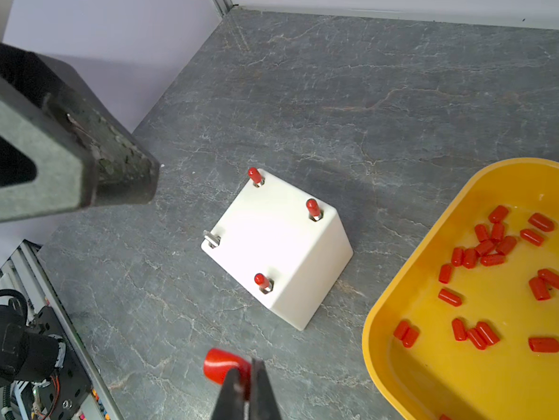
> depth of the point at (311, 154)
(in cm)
48.9 cm
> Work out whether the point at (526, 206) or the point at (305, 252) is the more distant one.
the point at (526, 206)
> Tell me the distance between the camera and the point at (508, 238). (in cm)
34.9 cm
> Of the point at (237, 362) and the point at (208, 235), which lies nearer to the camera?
the point at (237, 362)
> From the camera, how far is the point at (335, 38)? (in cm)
58.9 cm
